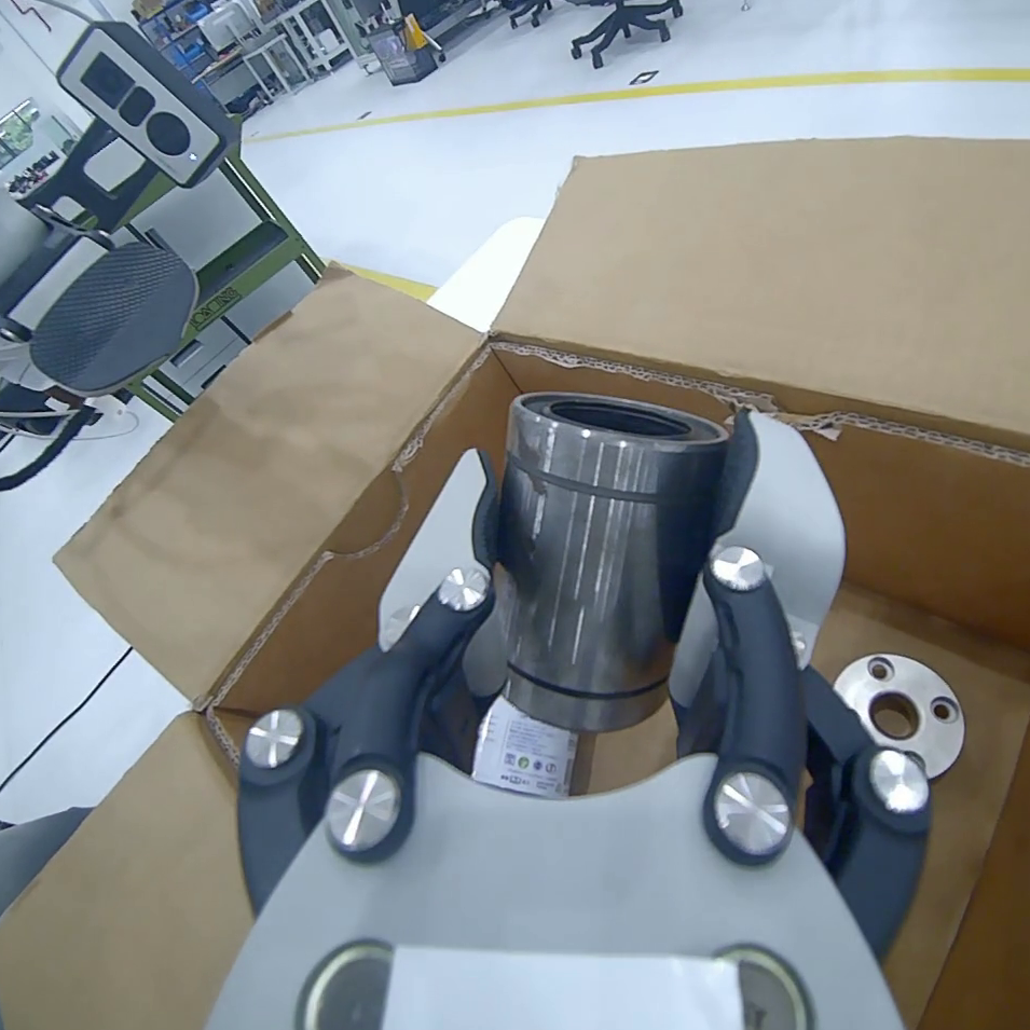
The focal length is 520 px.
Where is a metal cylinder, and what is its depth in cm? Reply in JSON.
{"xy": [605, 518], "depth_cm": 9.6}
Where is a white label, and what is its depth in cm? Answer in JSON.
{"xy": [452, 997], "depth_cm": 4.5}
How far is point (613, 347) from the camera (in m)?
0.238
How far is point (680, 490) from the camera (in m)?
0.096
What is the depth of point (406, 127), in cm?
342.3
